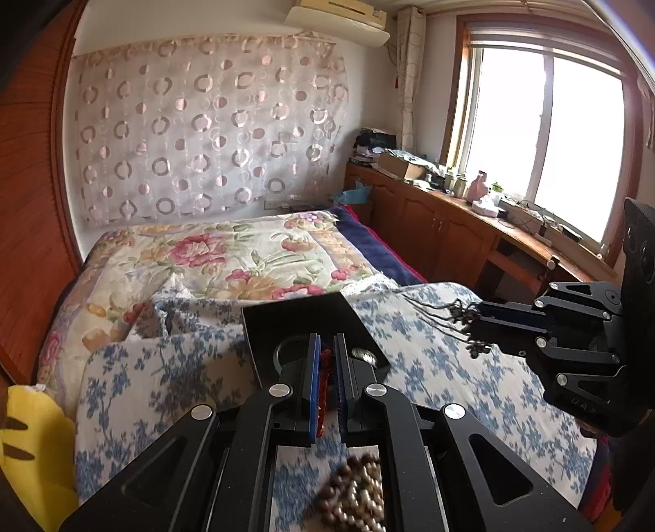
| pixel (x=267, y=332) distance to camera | 11.8 inches |
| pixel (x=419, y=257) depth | 64.7 inches |
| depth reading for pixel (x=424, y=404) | 10.1 inches |
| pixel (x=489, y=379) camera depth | 11.3 inches |
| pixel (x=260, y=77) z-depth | 55.6 inches |
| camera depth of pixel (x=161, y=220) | 65.9 inches |
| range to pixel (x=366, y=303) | 15.9 inches |
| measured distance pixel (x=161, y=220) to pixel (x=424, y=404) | 83.5 inches |
